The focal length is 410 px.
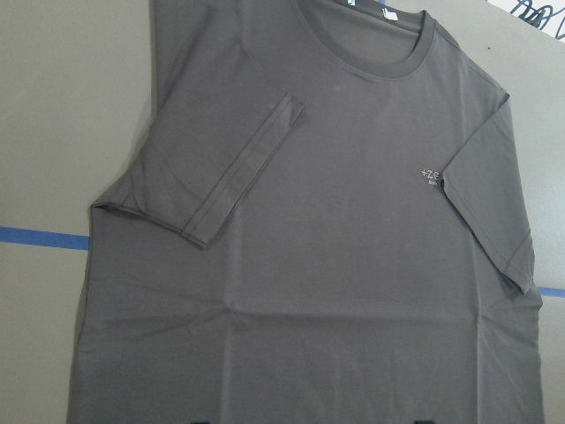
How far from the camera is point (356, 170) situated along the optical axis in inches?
16.36

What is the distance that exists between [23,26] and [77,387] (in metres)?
0.26

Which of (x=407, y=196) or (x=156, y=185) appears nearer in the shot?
(x=156, y=185)

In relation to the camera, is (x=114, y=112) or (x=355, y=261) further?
(x=355, y=261)

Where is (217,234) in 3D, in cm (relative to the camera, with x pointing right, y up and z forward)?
(-5.4, -1.7, 33.7)

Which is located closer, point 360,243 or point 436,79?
point 360,243

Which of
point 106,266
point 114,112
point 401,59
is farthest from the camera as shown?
point 401,59

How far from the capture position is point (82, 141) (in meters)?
0.31

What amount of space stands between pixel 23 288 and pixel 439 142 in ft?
1.42

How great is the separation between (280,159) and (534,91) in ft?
1.46

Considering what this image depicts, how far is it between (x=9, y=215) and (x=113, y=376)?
0.13 m

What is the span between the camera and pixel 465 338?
44.0 centimetres

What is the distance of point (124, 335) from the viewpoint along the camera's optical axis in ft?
0.96

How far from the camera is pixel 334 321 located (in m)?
0.37

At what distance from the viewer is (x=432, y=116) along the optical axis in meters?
0.48

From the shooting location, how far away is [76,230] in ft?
0.96

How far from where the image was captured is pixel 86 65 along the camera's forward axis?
31.8 cm

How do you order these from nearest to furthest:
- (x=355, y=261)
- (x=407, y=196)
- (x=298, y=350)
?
(x=298, y=350) → (x=355, y=261) → (x=407, y=196)

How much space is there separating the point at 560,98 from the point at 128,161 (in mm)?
637

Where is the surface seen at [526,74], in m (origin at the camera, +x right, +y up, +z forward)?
(0.353, 0.202, 0.592)

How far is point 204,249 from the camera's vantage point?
1.081ft

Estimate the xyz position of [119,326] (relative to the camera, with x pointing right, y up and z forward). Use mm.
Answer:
(-116, -80, 292)

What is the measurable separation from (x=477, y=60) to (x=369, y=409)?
0.46 m
